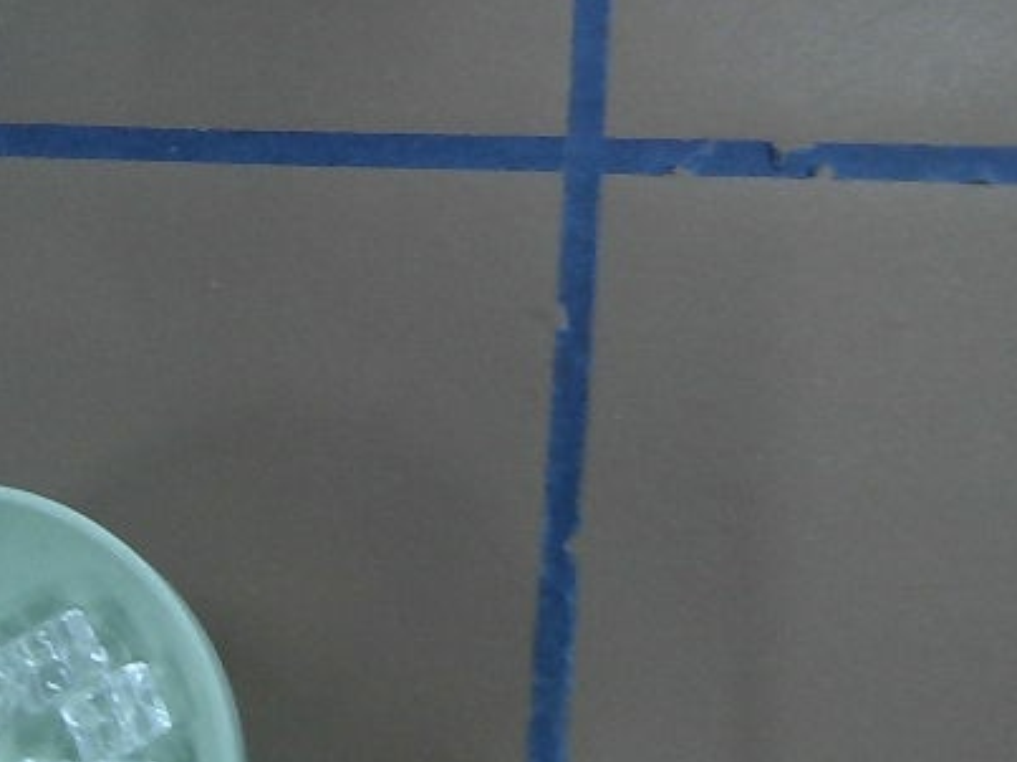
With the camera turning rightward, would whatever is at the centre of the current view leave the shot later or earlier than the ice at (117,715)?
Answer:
later
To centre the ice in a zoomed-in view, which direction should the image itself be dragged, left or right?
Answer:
right
